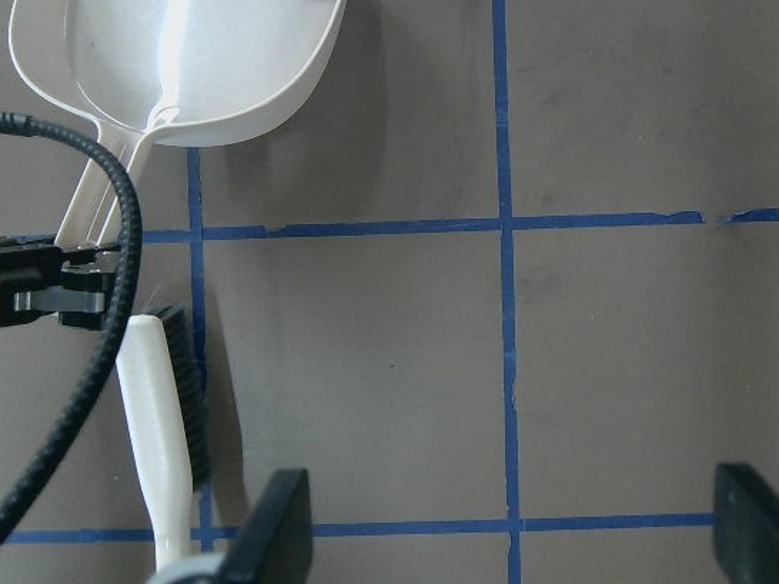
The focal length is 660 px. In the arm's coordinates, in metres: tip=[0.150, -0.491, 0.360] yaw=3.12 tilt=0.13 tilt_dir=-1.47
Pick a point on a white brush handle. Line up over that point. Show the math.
White brush handle: pixel (144, 363)
Spot straight below the gripper: (485, 333)
Gap right in the image: about -0.243 m
Gap up in the image: about -0.013 m
Image right, in the arm's axes = (cos(yaw), sin(yaw)) = (cos(3.12), sin(3.12)) = (-1.000, 0.022)
Image up, in the arm's axes = (-sin(yaw), cos(yaw)) = (-0.022, -1.000)
Move = gap right * image right + gap up * image up = -0.243 * (-1.000, 0.022) + (-0.013) * (-0.022, -1.000) = (0.243, 0.008) m
Target = tip + move = (0.150, -0.491) + (0.243, 0.008) = (0.393, -0.483) m
Distance to move = sqrt(0.243^2 + 0.008^2) = 0.243 m
Lined up before the move (within 0.02 m)? 0.243 >= 0.02, so no
